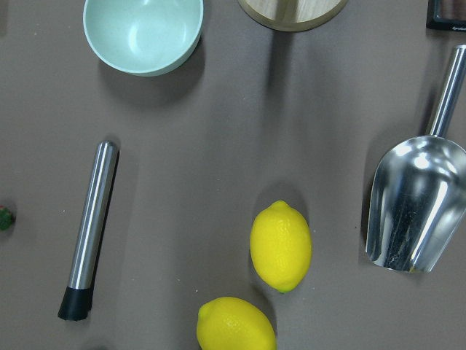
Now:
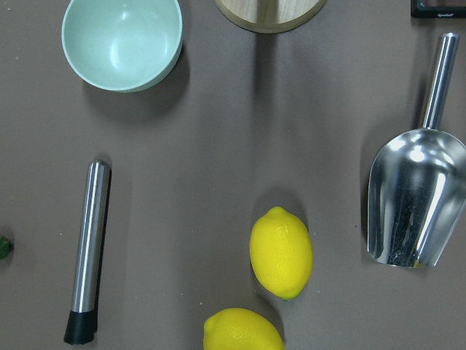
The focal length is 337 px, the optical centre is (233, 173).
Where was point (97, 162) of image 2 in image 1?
[107, 143]
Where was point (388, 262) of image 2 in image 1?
[384, 265]
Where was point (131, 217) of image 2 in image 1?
[135, 200]
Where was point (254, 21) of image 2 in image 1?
[272, 18]
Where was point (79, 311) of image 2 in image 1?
[76, 288]
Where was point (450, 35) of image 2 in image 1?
[463, 47]
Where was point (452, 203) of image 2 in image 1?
[452, 211]
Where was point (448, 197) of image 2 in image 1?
[449, 206]
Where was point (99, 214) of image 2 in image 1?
[104, 193]
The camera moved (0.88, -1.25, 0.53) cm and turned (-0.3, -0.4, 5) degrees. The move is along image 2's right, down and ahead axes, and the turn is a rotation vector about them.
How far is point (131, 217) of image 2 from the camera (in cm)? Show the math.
Match in image 1: (135, 200)
Lens distortion: small
Corrected for the turn = (135, 200) rotated by (0.3, 0.4, -5) degrees = (140, 206)
Parallax in y = 206 - 217 = -11 px
Pixels from centre = 206 - 173 = 33 px
Depth = (focal length * move down - pixels from centre * move ahead) / parallax = (337 * (-1.25) - 33 * 0.53) / (-11) = (-421.25 - 17.49) / (-11) = -438.74 / (-11) = 39.9 cm
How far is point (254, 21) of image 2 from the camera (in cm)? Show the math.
Match in image 1: (272, 18)
Lens distortion: small
Corrected for the turn = (272, 18) rotated by (0.3, 0.4, -5) degrees = (261, 13)
Parallax in y = 13 - 21 = -8 px, too small to triangulate
Depth: about 39.1 cm
